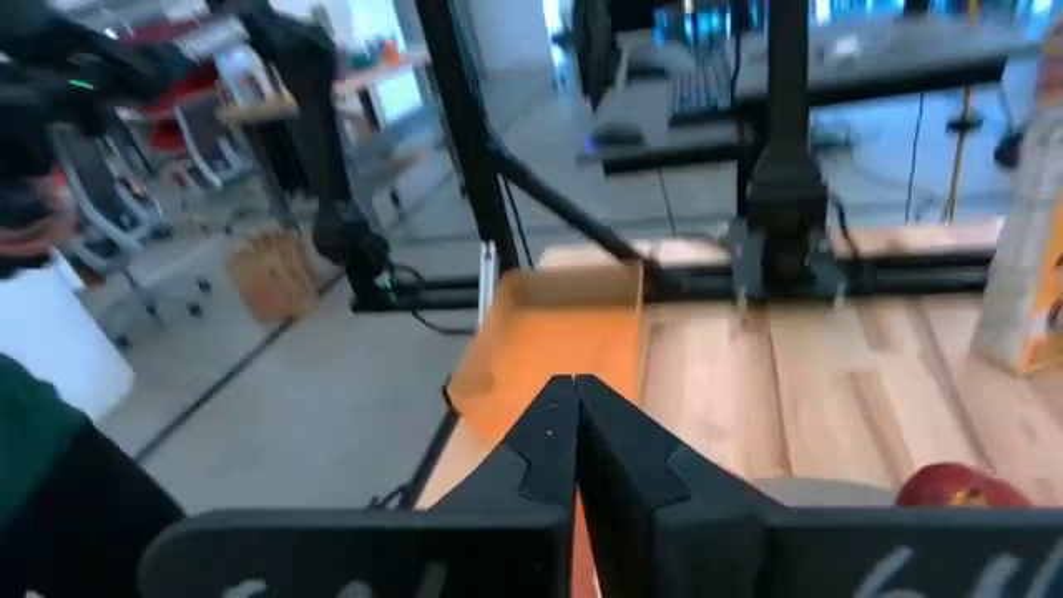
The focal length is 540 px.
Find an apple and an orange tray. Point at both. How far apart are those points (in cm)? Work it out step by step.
Apple: pixel (947, 484), depth ≈ 33.3 cm
Orange tray: pixel (562, 323), depth ≈ 72.0 cm
Gap in the image plane ≈ 23.3 cm
Depth gap = 72.0 − 33.3 = 38.7 cm
Straight-line distance = √(gap in the image plane² + depth gap²) = √(23.3² + 38.7²) = 45.2 cm
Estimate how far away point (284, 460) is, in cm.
189.7
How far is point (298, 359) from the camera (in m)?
2.471
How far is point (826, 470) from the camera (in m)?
0.452
